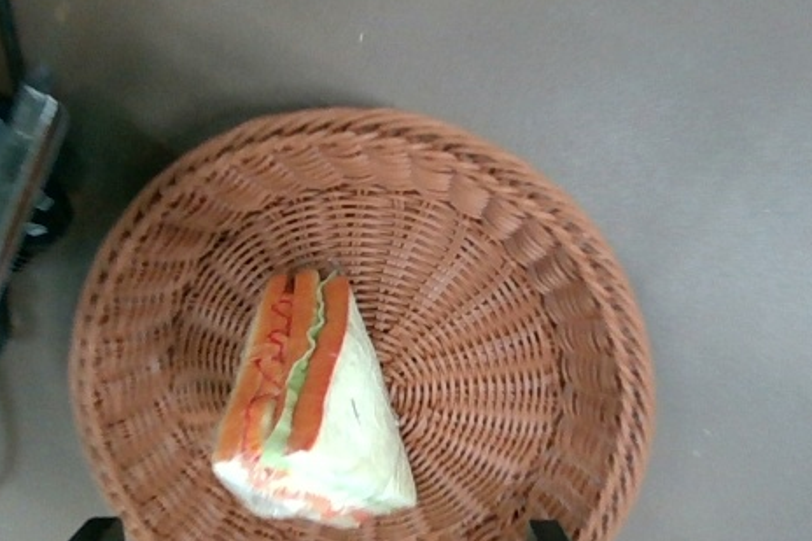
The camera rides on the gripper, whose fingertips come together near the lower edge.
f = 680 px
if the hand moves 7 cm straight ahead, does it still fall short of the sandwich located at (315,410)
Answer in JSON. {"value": true}
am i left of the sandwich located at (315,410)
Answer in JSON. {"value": false}
